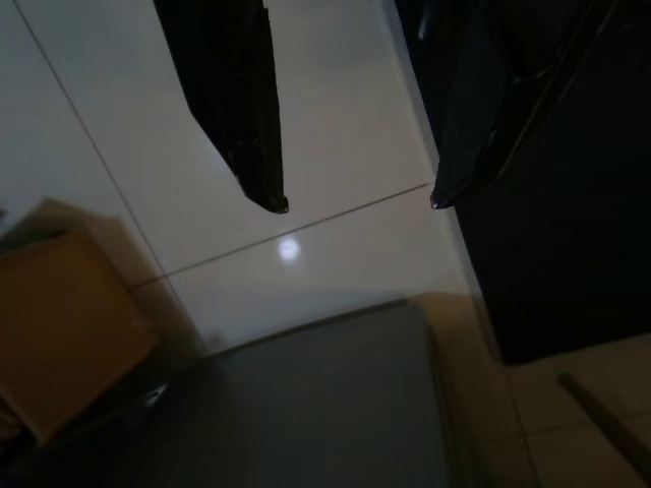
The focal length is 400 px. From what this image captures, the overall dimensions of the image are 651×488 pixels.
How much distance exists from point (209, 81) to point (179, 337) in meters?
0.83

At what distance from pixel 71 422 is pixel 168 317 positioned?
288 millimetres

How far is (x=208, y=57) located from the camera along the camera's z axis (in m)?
0.07

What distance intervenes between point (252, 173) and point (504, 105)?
5.0cm

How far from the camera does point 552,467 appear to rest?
32.35 inches

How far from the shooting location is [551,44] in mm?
61

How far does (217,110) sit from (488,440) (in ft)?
3.07

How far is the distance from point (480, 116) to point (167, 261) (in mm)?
770

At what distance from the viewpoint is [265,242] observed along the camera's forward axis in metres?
0.73

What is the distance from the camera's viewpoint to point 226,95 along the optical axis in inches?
2.79

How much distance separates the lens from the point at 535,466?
82.8 centimetres

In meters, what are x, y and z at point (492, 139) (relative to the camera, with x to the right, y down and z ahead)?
(0.031, -0.021, 0.075)

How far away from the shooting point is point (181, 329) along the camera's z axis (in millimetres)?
822

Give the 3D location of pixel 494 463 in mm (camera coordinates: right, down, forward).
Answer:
(354, 445, 841)

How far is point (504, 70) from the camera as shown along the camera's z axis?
0.07 metres

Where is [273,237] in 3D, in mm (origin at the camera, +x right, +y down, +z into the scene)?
(-95, -25, 726)

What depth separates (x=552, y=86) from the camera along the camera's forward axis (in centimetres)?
6.5
